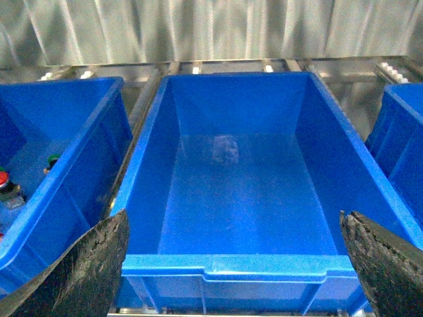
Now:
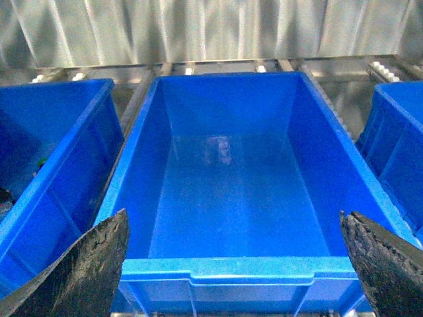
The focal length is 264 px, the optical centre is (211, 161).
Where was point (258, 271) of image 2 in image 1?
[270, 268]
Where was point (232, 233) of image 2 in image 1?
[240, 231]
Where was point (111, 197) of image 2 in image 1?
[123, 194]
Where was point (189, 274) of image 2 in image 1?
[202, 270]
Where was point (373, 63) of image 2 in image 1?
[381, 64]
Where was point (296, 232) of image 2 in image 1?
[304, 231]
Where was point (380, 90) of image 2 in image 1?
[390, 91]
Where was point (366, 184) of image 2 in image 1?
[376, 184]
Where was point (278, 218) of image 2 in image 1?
[286, 218]
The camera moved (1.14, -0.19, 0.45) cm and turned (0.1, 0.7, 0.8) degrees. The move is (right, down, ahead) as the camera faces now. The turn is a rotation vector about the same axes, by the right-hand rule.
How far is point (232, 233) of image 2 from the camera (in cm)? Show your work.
In image 1: (240, 231)
Lens distortion: small
Corrected for the turn = (240, 231) rotated by (-0.1, -0.7, -0.8) degrees = (238, 231)
Disparity in x = 238 - 232 = 6 px, too small to triangulate
Depth: about 49.0 cm
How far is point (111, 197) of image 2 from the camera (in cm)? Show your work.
In image 1: (123, 194)
Lens distortion: small
Corrected for the turn = (123, 194) rotated by (-0.1, -0.7, -0.8) degrees = (120, 196)
Disparity in x = 120 - 111 = 9 px, too small to triangulate
Depth: about 33.5 cm
